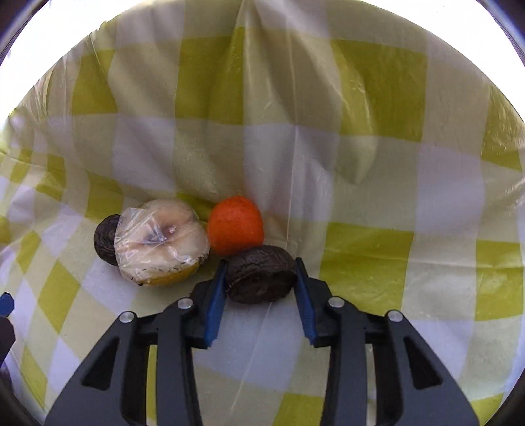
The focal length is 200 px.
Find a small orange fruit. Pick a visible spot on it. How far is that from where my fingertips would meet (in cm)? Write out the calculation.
Where the fingertips would meet: pixel (263, 271), depth ≈ 12.9 cm
Small orange fruit: pixel (236, 224), depth ≈ 10.7 cm
Forward = object depth - fingertip depth = 10.7 - 12.9 = -2.2 cm
Right of the fingertips ≈ -1.4 cm
Down from the fingertips ≈ -3.2 cm
Distance = sqrt(forward^2 + right^2 + down^2) = sqrt((-2.2)^2 + (-1.4)^2 + (-3.2)^2) = 4.1 cm
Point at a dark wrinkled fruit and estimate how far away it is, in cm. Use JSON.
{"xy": [261, 278], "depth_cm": 9.4}
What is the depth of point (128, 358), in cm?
4.3
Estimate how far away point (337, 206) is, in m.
0.117
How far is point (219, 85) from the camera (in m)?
0.094
